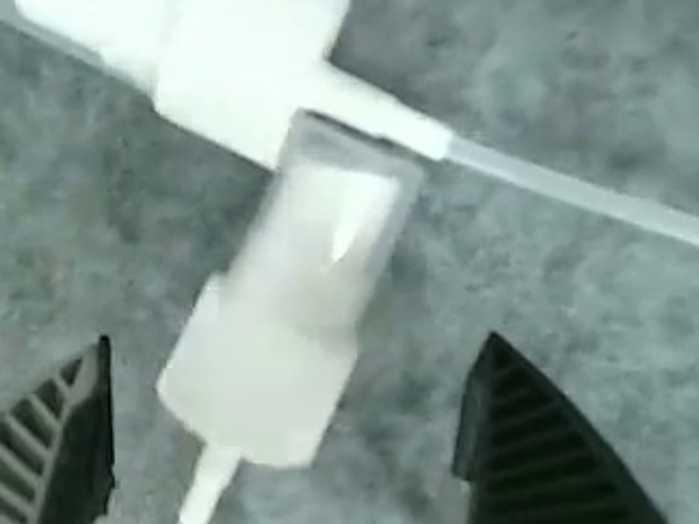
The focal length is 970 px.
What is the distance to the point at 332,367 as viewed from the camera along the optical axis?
0.450 ft

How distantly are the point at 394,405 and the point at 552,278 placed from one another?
0.031m

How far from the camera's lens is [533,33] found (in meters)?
0.141

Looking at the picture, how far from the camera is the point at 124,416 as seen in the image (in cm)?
16.1

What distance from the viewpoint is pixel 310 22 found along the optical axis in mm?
125

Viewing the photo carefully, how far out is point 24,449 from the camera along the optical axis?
0.105m

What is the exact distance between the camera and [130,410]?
161mm

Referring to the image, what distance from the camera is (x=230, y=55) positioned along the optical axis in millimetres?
125

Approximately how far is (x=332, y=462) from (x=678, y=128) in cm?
7.3

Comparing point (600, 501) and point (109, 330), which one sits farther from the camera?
point (109, 330)

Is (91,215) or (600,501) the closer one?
(600,501)

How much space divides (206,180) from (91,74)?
24mm

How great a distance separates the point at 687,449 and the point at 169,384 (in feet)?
0.260

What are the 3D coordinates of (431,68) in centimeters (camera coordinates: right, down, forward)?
(1.2, -2.8, 14.3)

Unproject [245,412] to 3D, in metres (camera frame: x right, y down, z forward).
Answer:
(-0.014, 0.021, 0.135)

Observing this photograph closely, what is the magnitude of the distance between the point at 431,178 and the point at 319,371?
34 millimetres

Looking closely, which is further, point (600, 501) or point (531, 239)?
point (531, 239)

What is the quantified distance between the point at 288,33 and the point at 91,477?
0.061m

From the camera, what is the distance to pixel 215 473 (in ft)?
0.469

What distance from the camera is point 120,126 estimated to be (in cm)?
14.8

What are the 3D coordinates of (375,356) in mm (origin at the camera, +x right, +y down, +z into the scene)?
(4, 15, 156)
